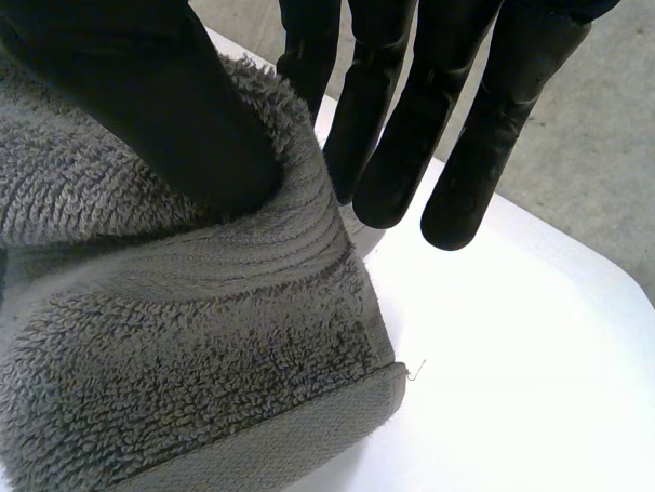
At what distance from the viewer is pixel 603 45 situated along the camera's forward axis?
0.52 m

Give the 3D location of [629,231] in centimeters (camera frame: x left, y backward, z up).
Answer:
(-41.3, -58.6, 1.9)

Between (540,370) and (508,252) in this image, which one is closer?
(540,370)

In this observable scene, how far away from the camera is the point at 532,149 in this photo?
58.7 cm

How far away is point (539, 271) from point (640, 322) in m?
0.13

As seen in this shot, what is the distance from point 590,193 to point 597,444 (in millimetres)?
390

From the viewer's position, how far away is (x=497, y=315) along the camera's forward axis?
1.206 feet

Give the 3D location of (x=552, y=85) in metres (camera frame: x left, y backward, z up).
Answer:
(-0.292, -0.549, 0.207)

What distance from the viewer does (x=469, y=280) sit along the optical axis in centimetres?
39.5

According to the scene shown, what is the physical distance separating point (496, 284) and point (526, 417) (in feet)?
0.47

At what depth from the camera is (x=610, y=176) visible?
569 millimetres

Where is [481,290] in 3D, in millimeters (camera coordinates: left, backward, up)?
(-140, -390, -40)

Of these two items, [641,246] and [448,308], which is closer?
[448,308]

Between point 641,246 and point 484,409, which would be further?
point 641,246

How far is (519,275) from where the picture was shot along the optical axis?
44.7cm

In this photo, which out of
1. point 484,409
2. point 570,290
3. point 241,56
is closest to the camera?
point 484,409

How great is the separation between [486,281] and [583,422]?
0.14m

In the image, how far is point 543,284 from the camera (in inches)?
17.78

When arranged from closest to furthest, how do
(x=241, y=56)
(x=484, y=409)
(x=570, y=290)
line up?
(x=484, y=409) < (x=570, y=290) < (x=241, y=56)

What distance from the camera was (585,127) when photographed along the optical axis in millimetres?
556

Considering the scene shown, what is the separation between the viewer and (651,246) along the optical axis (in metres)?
0.58

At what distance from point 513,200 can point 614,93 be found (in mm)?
177

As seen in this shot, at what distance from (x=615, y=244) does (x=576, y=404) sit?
0.37 m
